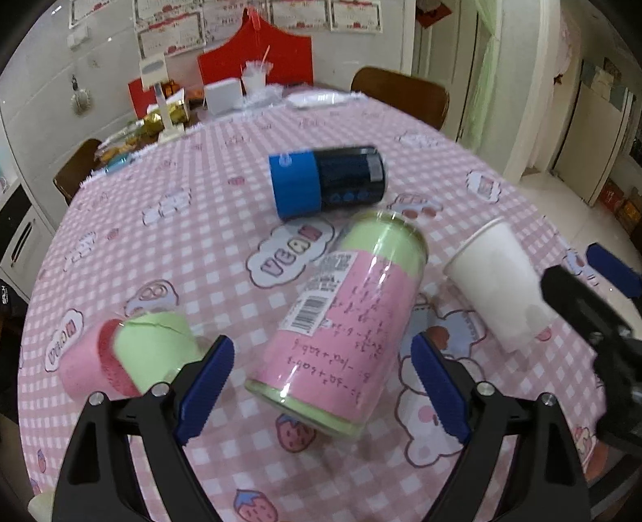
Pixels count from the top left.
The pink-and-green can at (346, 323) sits 11.2 cm from the camera.
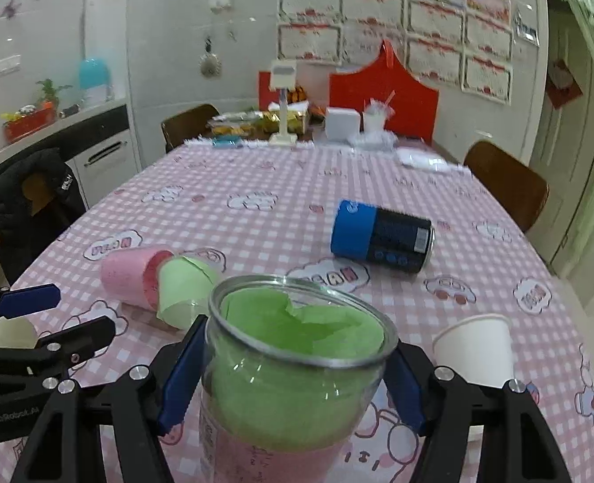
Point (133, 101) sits 116.9 cm from the camera.
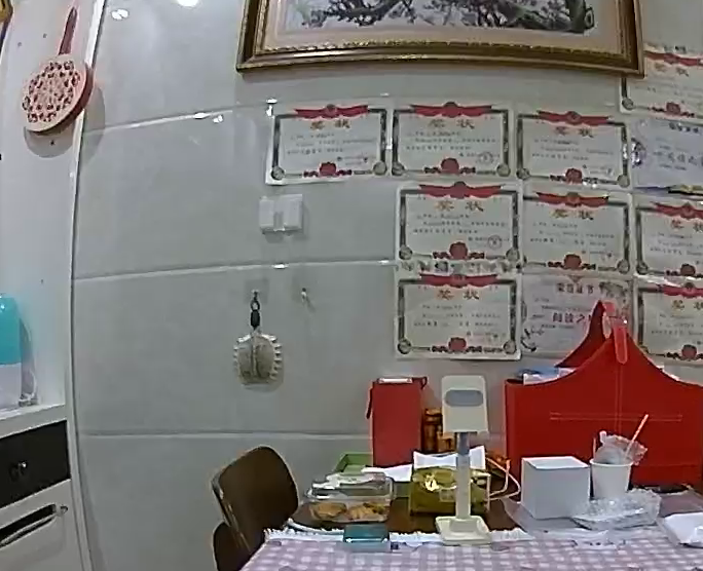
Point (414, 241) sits 143.6 cm from the camera.
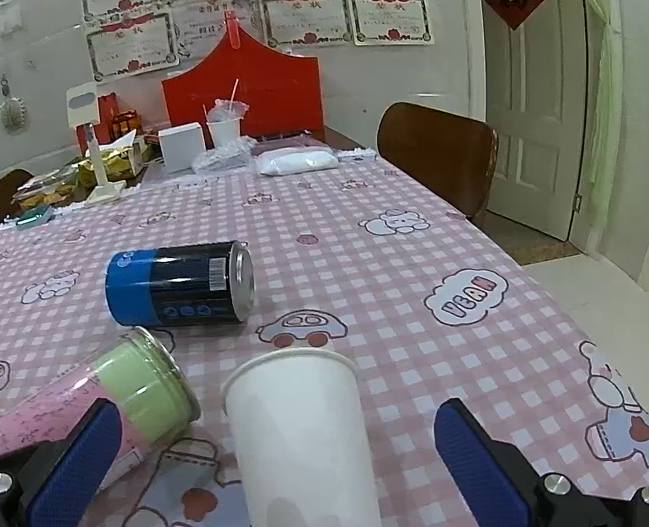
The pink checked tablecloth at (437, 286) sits 34.5 cm from the camera.
